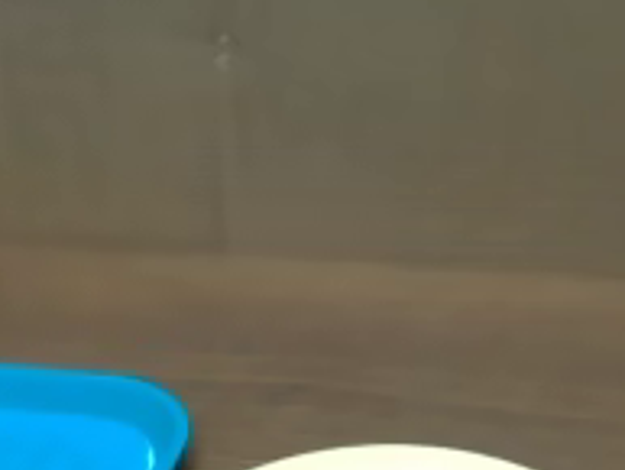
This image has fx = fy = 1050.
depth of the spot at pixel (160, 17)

61.8 cm

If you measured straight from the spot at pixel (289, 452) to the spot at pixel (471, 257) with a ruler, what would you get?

22.6 cm

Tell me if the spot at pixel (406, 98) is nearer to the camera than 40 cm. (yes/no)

no

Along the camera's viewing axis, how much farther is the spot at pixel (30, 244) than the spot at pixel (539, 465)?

23.6 cm

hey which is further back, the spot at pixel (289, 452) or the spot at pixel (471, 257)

the spot at pixel (471, 257)

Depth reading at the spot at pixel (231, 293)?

60.4 cm

